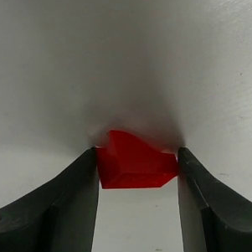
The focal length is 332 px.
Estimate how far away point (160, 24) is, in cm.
10.2
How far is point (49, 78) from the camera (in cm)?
11.7
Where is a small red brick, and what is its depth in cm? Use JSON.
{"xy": [135, 161], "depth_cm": 13.5}
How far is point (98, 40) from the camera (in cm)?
10.6
